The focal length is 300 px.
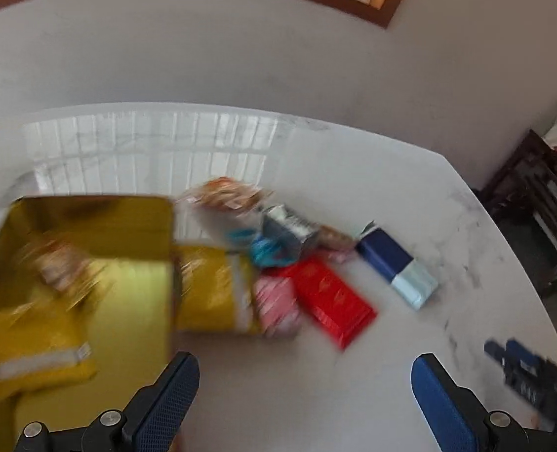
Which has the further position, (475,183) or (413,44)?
(475,183)

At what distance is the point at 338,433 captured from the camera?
0.203 m

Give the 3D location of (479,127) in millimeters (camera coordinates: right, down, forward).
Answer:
(1166, -639, 1457)

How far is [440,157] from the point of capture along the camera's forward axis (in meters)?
0.699

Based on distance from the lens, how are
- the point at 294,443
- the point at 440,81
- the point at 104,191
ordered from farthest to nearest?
1. the point at 440,81
2. the point at 104,191
3. the point at 294,443

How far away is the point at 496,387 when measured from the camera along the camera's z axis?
266mm

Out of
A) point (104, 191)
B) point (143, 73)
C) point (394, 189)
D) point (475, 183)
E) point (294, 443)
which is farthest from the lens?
point (475, 183)

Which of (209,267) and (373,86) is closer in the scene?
(209,267)

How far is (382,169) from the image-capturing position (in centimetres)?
53.3

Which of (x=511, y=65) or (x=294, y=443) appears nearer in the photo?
(x=294, y=443)

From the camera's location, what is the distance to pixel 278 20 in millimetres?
892

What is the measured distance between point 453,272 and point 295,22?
0.974 meters

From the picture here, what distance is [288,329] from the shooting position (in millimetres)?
246

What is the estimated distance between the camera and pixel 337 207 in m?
0.408

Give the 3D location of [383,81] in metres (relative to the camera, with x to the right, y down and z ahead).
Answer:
(0.438, -0.649, 1.165)

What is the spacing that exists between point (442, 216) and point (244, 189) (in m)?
0.367

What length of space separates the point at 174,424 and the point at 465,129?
1884 mm

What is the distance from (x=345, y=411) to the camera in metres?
0.218

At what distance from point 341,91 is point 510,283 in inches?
39.97

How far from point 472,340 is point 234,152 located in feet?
1.374

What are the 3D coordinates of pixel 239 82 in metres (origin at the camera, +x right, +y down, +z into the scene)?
(-0.153, -0.542, 1.047)

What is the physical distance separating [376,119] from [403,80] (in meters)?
0.239

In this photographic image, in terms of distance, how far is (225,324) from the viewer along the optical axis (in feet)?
0.745
